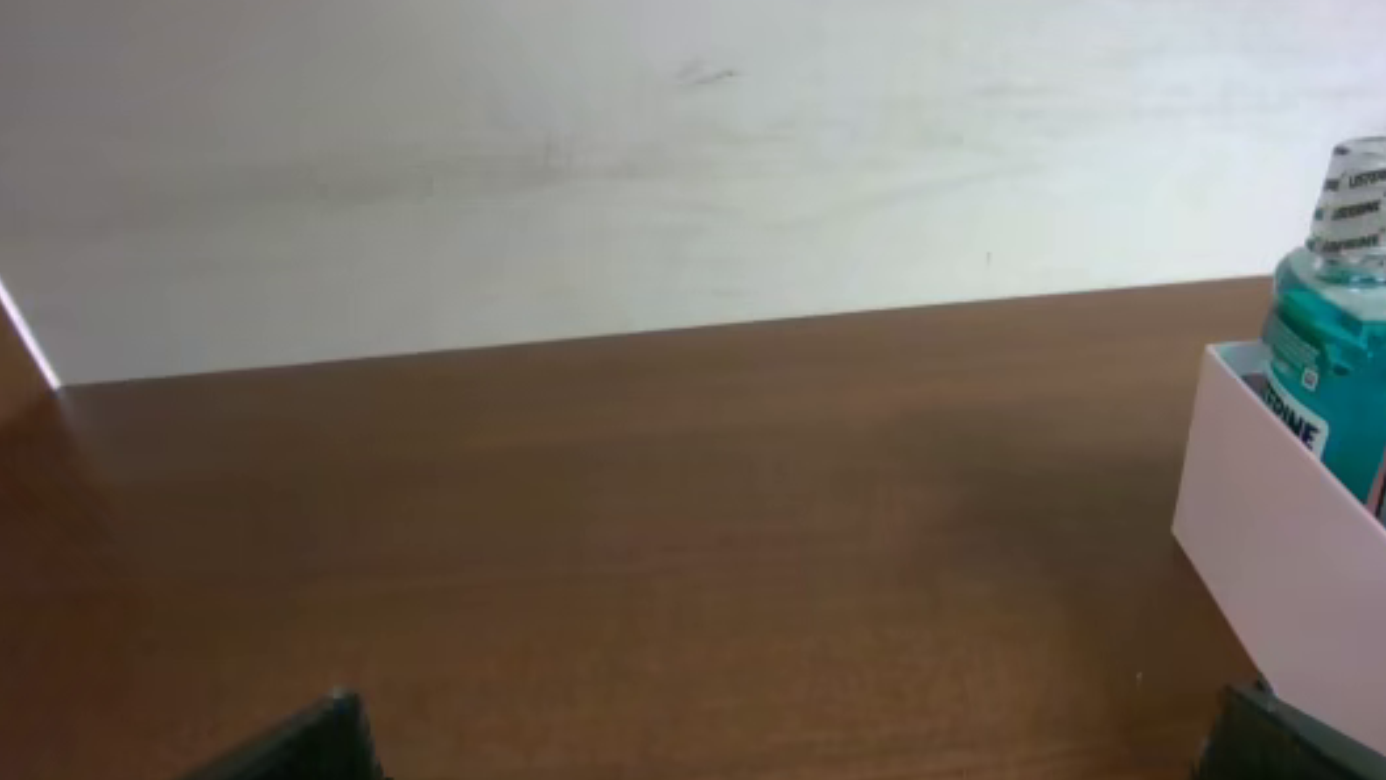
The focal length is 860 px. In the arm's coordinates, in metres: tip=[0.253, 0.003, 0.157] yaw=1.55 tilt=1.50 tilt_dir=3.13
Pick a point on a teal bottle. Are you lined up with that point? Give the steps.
Teal bottle: pixel (1353, 326)
Going straight down, the gripper lands: below the image
Error right in the image ≈ 0.163 m
Error up in the image ≈ 0.171 m
Image right, in the arm's axes = (cos(yaw), sin(yaw)) = (cos(1.55), sin(1.55)) = (0.021, 1.000)
Image up, in the arm's axes = (-sin(yaw), cos(yaw)) = (-1.000, 0.021)
Move = error right * image right + error up * image up = 0.163 * (0.021, 1.000) + 0.171 * (-1.000, 0.021) = (-0.168, 0.167) m
Target = tip + move = (0.253, 0.003) + (-0.168, 0.167) = (0.085, 0.170) m
Length of the move = sqrt((-0.168)^2 + 0.167^2) = 0.237 m
Lined up (within 0.02 m)? 0.237 >= 0.02, so no
